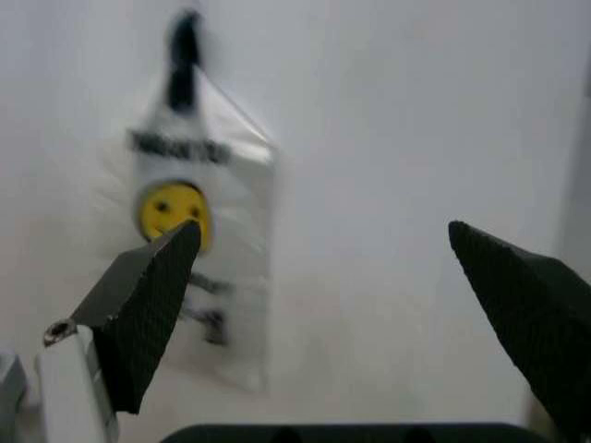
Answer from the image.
<question>I want to know how far the spot at (541, 101) is from the camera. Give it in meters. Number only.</question>
<answer>0.343</answer>
<question>What's the range from the camera to the spot at (549, 227)? Give it in meters. Number only.</question>
<answer>0.352</answer>
<question>Quick sanity check: the spot at (340, 243) more than 0.21m out from the camera?</question>
<answer>Yes</answer>
